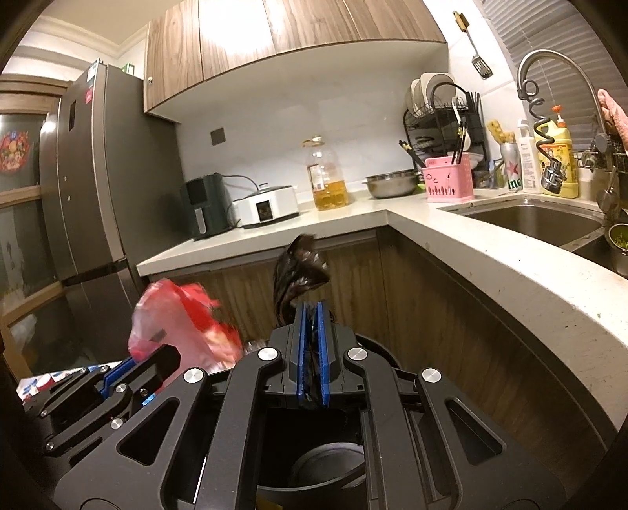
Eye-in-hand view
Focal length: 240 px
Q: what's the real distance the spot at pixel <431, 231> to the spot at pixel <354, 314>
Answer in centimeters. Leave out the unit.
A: 51.1
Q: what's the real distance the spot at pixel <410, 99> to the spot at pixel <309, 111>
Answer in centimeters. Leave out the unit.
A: 53.7
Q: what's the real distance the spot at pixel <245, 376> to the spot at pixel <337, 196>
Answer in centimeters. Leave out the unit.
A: 100.7
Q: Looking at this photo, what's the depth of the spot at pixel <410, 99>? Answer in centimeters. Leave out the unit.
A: 88.2
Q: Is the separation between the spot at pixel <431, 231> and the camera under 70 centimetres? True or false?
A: True
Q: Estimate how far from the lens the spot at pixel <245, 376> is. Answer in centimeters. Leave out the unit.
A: 6.8
